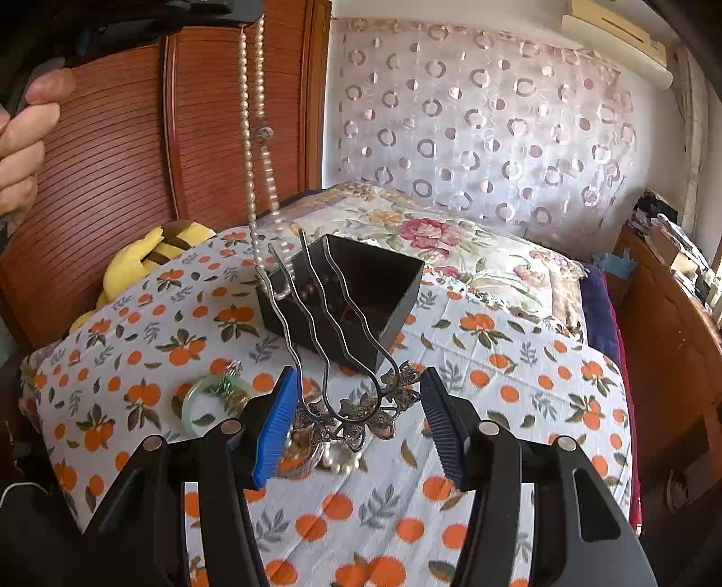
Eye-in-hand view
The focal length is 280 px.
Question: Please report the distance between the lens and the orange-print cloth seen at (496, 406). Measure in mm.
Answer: approximately 220 millimeters

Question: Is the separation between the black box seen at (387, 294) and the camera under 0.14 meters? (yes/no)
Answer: no

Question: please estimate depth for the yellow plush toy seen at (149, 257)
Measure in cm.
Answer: approximately 51.5 centimeters

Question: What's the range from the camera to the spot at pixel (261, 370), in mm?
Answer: approximately 241 millimeters

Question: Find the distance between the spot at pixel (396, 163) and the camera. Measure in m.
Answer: approximately 1.961 meters

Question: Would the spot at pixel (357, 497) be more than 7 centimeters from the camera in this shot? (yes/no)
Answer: yes

